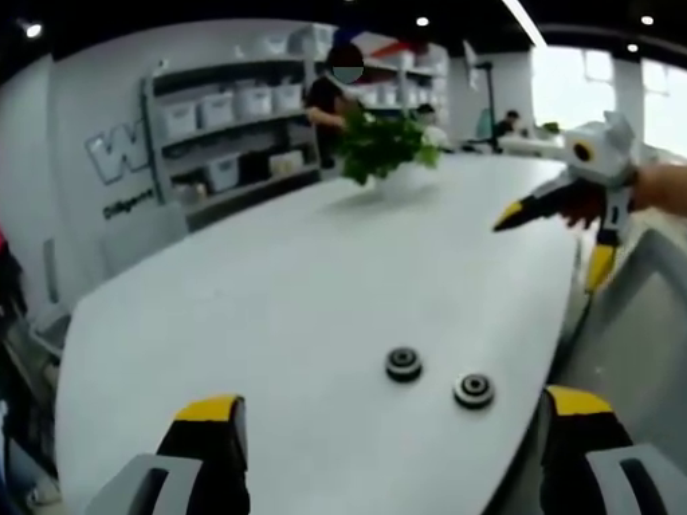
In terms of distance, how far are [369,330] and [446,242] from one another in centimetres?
30.8

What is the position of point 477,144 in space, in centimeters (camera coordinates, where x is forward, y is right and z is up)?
(182.7, 95.8, 85.4)

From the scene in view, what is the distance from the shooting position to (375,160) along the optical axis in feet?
2.809

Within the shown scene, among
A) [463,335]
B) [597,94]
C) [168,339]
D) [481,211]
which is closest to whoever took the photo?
[463,335]

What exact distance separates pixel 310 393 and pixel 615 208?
1.337 feet

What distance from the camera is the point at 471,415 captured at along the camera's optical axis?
236mm

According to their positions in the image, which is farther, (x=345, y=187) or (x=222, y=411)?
(x=345, y=187)

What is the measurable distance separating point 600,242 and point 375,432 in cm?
31.6

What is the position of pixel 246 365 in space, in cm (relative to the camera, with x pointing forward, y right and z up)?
(36.8, -14.1, -14.9)

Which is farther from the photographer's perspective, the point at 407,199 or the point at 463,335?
the point at 407,199

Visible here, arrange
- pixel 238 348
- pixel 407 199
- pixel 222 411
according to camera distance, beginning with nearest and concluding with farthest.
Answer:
1. pixel 222 411
2. pixel 238 348
3. pixel 407 199

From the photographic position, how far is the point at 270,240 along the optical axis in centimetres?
79.2

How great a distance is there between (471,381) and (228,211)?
2.668 meters

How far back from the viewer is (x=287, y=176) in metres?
2.409

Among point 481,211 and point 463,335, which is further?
point 481,211

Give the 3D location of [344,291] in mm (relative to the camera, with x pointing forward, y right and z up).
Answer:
(494, 1, -59)

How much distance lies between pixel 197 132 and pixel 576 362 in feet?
7.500

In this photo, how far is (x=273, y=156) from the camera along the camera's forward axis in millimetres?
2399

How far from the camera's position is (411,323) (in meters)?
0.386

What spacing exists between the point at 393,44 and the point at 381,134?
363.6 centimetres

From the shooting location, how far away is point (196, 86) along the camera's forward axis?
1981mm

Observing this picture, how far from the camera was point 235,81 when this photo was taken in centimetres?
218.5

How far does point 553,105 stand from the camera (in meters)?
3.241
